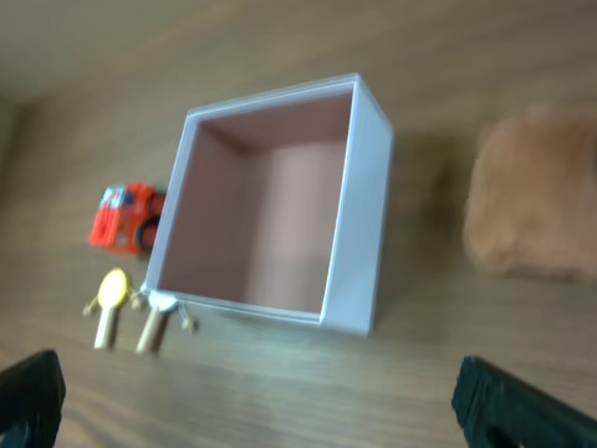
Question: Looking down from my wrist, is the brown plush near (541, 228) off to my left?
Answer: No.

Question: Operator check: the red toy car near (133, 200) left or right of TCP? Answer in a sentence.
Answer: Aligning the TCP with the red toy car near (133, 200) requires a shift to the left.

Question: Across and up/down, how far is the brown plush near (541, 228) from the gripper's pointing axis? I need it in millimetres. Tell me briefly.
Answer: You'd move 167 mm right and 34 mm down.

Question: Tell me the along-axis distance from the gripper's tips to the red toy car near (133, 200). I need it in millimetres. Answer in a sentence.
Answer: The remaining forward travel before the fingers are even with the red toy car near (133, 200) is 397 mm.

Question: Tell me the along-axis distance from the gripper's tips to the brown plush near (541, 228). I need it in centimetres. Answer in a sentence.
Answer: The remaining forward travel before the fingers are even with the brown plush near (541, 228) is 15.1 cm.

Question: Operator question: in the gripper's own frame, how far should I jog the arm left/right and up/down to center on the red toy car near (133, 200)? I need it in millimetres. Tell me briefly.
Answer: Go 169 mm left and 114 mm down.

